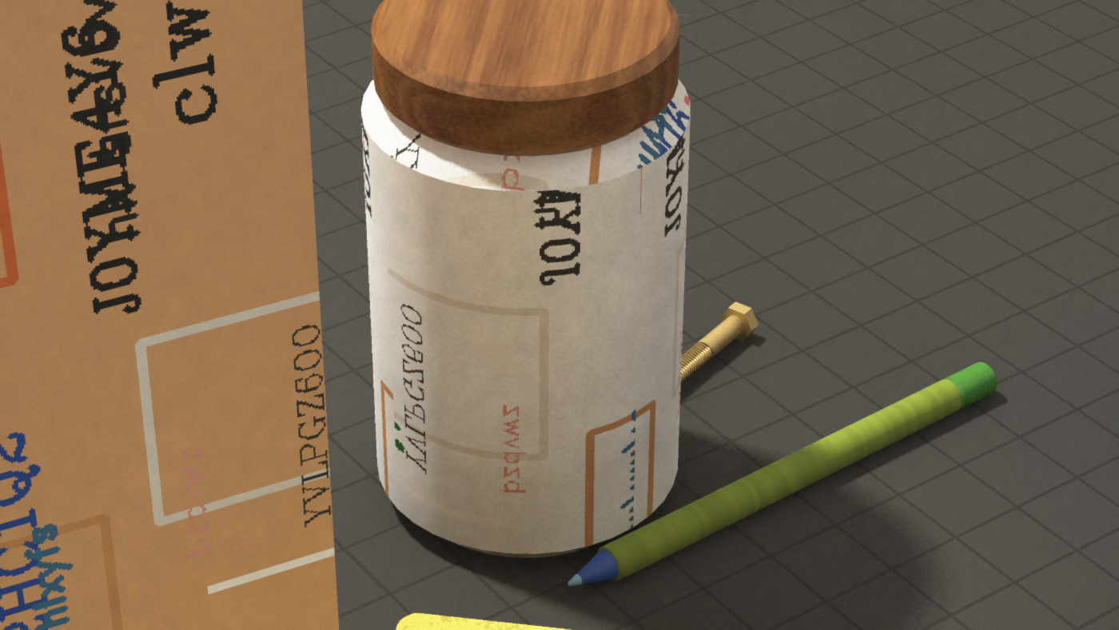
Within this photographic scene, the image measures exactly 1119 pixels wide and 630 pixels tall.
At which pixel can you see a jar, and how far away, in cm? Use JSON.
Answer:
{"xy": [526, 265], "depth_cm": 50.1}

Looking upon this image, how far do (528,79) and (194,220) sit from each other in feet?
0.427

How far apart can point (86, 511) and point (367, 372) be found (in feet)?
0.725

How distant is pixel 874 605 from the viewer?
53.7 cm

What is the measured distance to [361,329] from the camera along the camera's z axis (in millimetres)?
619

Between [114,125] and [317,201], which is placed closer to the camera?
[114,125]

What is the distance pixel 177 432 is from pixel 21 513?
0.025 m

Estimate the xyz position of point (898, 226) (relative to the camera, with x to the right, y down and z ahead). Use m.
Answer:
(0.086, -0.022, 0.658)

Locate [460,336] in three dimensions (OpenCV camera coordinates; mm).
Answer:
(-19, 4, 514)

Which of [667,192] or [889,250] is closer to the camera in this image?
[667,192]

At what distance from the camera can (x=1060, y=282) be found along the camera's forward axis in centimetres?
63.7

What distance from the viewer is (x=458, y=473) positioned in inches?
20.99

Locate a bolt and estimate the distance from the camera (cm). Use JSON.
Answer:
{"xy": [719, 337], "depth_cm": 60.7}

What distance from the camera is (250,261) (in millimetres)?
377

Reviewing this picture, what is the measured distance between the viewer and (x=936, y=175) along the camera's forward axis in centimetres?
67.9

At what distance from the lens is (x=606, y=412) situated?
52.6cm

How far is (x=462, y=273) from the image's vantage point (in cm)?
50.5

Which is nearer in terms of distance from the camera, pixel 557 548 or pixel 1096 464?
pixel 557 548

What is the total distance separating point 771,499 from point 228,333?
0.206 meters
